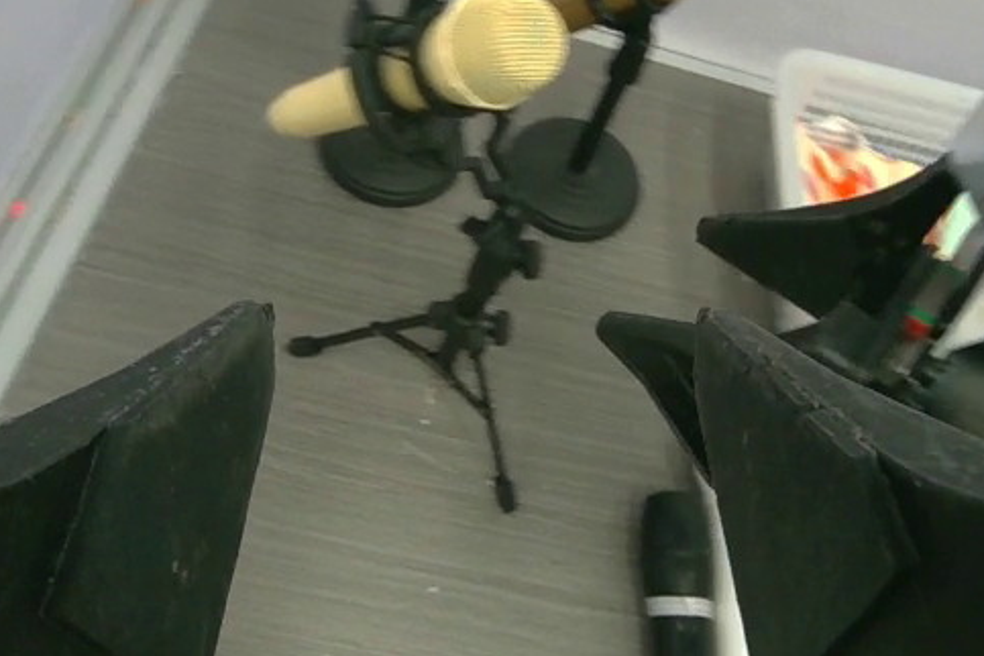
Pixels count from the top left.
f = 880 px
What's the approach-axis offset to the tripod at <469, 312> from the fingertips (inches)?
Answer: The tripod at <469, 312>: 7.9 in.
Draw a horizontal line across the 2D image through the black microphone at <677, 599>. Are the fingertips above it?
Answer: Yes.
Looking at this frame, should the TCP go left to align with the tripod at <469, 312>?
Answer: Yes.
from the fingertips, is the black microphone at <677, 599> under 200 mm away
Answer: No.
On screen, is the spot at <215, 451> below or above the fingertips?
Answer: In the photo, the spot at <215, 451> is below the fingertips.
